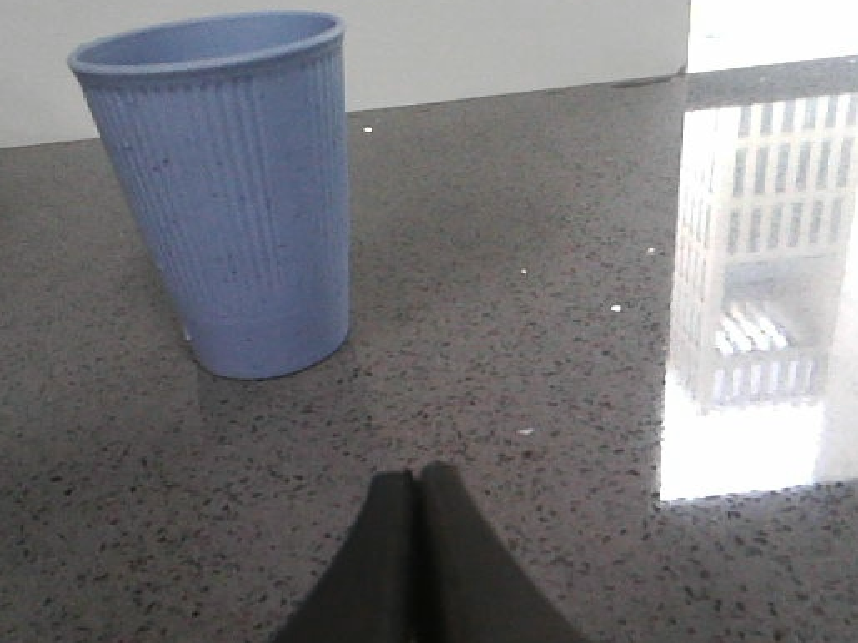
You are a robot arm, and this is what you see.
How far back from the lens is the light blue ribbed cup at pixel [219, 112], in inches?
8.6 inches
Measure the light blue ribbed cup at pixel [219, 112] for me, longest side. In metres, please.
0.121 metres
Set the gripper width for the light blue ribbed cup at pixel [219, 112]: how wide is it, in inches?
2.6 inches
